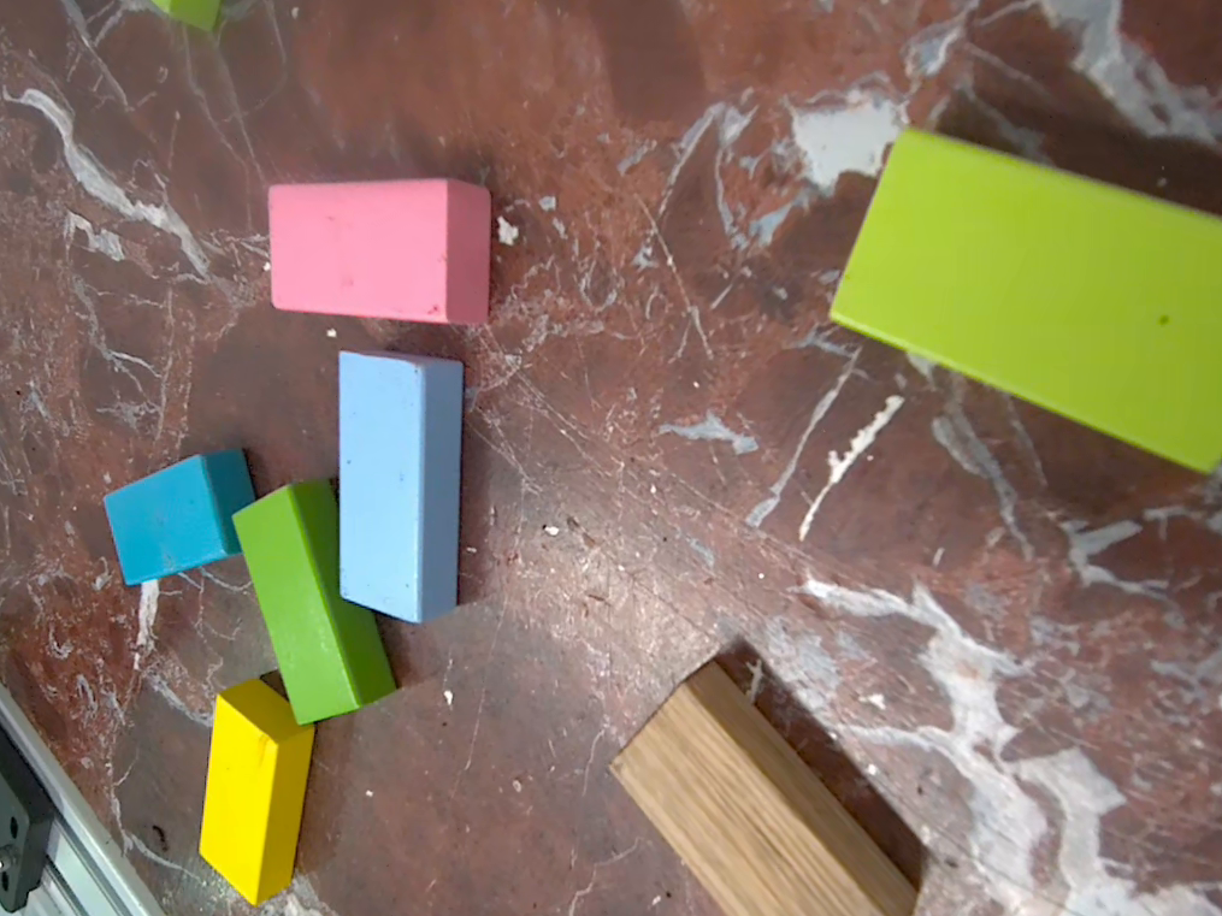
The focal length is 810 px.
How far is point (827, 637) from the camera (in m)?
0.163
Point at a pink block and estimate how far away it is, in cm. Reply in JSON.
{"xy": [376, 249], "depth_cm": 19.0}
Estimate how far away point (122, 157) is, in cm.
25.9
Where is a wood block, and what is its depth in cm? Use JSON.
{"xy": [761, 831], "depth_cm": 16.1}
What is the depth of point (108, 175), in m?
0.265
